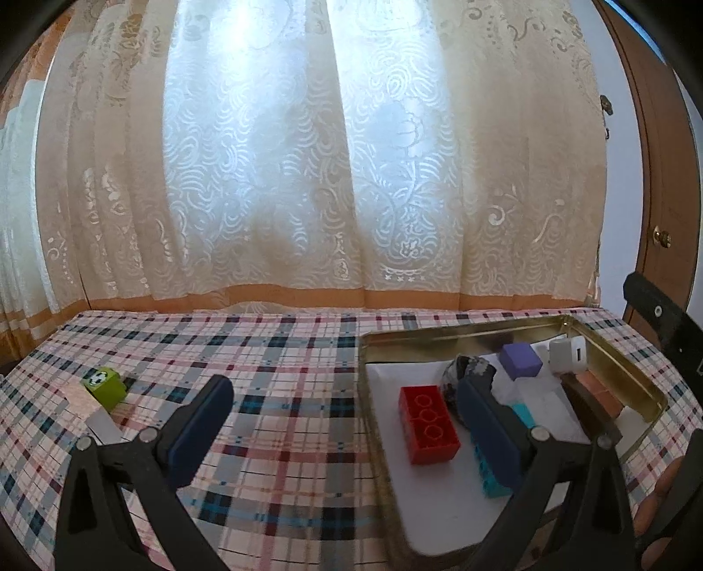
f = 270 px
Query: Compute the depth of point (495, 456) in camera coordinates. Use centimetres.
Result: Approximately 6.7 centimetres.
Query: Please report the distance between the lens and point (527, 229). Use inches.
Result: Approximately 13.0 inches.
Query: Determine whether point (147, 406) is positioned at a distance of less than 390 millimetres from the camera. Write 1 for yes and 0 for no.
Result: 1
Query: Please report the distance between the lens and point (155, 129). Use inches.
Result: That's 10.1 inches.
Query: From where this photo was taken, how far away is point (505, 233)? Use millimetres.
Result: 338 millimetres, roughly.
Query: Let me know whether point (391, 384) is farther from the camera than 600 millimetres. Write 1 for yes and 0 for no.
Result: 0
